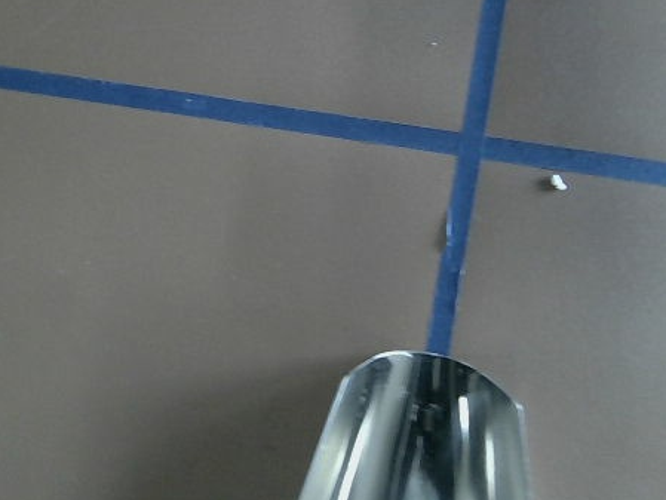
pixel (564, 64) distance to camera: 291 millimeters.
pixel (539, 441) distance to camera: 281 millimeters.
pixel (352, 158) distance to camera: 293 millimeters.
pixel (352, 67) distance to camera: 296 millimeters.
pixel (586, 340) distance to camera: 282 millimeters.
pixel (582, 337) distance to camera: 282 millimeters.
